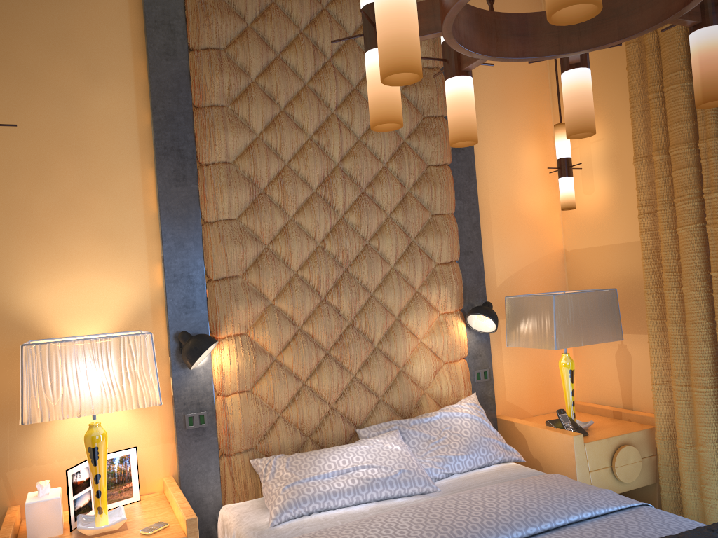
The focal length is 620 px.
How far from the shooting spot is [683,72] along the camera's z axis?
10.1 ft

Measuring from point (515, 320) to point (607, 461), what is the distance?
899 millimetres

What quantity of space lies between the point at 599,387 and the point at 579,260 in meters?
0.83

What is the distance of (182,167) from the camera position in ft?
10.2

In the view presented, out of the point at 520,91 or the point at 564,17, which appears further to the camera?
the point at 520,91

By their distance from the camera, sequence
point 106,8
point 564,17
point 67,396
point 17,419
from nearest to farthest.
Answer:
point 564,17
point 67,396
point 17,419
point 106,8

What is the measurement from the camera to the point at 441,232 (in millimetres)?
3655

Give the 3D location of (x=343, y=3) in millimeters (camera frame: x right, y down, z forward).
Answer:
(-84, -1560, 3474)

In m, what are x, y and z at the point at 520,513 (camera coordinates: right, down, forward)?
(0.64, 0.91, 2.44)

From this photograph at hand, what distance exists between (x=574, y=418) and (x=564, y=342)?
1.75 ft

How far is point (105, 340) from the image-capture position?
243 cm

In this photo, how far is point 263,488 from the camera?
3.00m

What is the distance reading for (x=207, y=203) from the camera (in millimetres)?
3117

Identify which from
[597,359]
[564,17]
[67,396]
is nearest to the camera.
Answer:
[564,17]

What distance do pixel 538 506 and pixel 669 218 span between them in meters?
1.66

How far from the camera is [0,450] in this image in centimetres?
276

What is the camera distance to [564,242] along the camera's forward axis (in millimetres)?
4173

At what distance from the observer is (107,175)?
9.86 feet

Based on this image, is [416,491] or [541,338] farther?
[541,338]

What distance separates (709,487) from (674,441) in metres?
0.30

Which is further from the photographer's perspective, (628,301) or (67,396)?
(628,301)

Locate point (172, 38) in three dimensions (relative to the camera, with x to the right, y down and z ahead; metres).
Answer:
(-0.93, -1.22, 3.12)

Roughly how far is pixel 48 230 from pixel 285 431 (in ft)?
4.95
